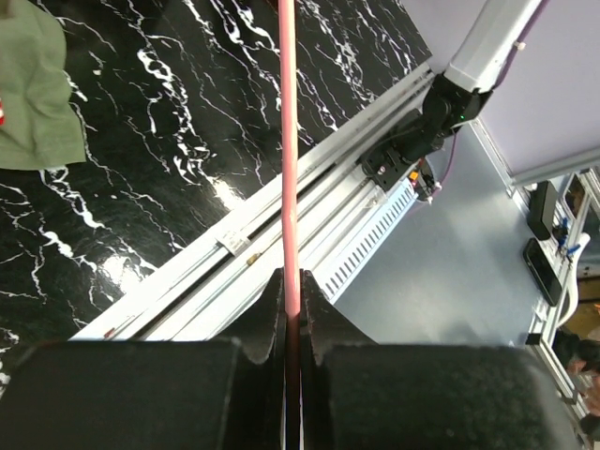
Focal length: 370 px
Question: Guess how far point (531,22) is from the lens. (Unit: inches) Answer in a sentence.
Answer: From the lens, point (531,22) is about 17.1 inches away.

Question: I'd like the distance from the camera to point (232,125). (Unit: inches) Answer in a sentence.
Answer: The estimated depth of point (232,125) from the camera is 17.6 inches.

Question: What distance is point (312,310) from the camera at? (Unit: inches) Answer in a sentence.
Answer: From the lens, point (312,310) is about 3.8 inches away.

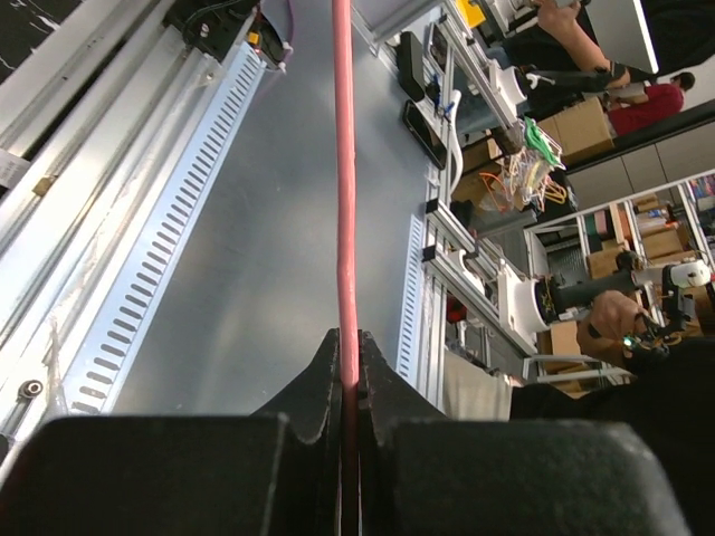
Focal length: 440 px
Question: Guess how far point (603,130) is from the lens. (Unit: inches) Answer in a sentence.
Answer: From the lens, point (603,130) is about 167.4 inches away.

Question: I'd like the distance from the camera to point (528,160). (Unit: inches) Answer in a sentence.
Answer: The estimated depth of point (528,160) from the camera is 108.2 inches.

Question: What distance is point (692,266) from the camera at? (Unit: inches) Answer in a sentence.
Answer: From the lens, point (692,266) is about 28.0 inches away.

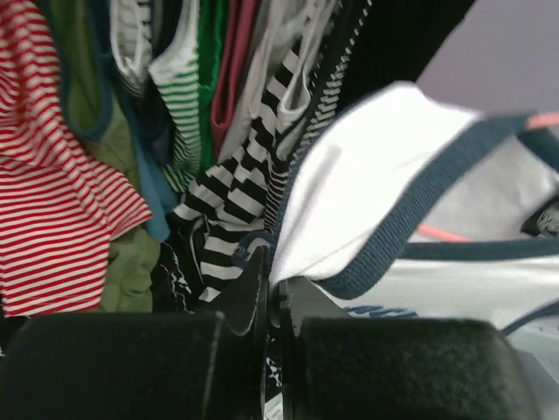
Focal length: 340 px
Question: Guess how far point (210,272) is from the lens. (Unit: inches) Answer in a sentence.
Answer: From the lens, point (210,272) is about 18.3 inches away.

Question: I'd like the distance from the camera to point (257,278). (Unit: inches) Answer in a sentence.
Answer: The estimated depth of point (257,278) from the camera is 4.1 inches.

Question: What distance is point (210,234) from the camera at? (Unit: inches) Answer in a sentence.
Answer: From the lens, point (210,234) is about 19.4 inches away.

